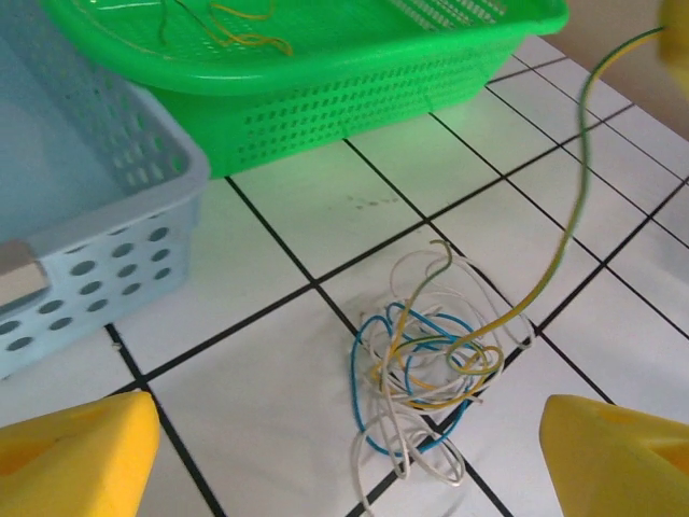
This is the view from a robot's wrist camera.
- point column 348, row 290 depth (from camera): 244 mm
- true distance point column 74, row 481 to point column 500, row 205: 315 mm
- point column 211, row 350 to point column 601, row 255 straight line: 288 mm
- point column 211, row 350 observed depth: 204 mm
- point column 601, row 255 distance from viewpoint: 321 mm
- direct distance point column 668, row 489–point column 227, row 263: 208 mm
- point column 500, row 205 range from camera: 325 mm
- point column 74, row 481 depth estimate: 67 mm
